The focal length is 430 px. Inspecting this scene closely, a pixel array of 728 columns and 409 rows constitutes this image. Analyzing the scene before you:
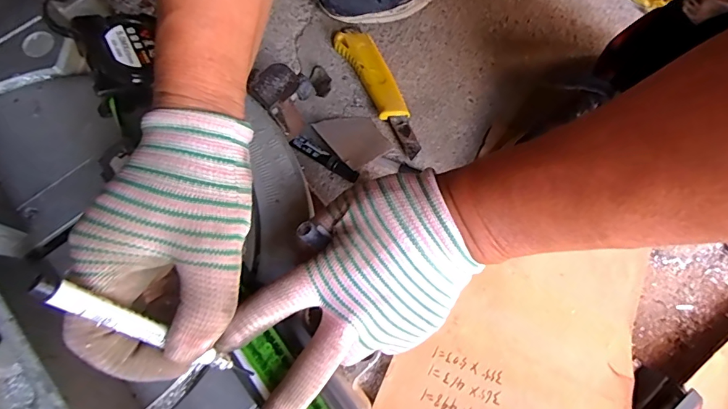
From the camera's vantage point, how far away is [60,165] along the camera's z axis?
334 millimetres

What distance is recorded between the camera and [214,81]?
0.23 meters

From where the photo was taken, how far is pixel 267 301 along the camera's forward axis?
261mm

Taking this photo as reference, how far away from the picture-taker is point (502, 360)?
348 mm

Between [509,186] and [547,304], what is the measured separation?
20.2 centimetres

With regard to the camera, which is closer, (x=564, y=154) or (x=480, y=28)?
(x=564, y=154)

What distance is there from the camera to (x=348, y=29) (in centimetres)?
50.8

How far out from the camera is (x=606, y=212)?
207 millimetres

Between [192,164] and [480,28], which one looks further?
[480,28]

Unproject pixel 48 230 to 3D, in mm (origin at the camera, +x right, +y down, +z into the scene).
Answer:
(-233, 19, 318)

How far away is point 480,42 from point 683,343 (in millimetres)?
372

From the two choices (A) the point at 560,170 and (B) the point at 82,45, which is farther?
(B) the point at 82,45

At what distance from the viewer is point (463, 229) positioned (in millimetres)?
269

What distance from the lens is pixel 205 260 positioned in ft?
0.70

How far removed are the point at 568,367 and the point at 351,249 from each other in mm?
224

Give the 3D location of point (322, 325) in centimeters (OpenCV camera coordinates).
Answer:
(-2.5, 7.4, 26.2)

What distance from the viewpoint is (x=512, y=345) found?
1.179ft

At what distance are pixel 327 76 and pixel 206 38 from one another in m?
0.28

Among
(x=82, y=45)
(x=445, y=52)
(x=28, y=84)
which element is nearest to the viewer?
(x=82, y=45)

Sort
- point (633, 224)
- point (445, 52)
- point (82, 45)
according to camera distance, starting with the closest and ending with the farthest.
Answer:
point (633, 224), point (82, 45), point (445, 52)

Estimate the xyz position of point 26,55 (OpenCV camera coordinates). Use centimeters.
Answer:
(-28.4, -12.5, 36.3)

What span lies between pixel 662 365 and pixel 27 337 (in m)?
0.48

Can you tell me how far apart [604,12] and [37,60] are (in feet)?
1.96
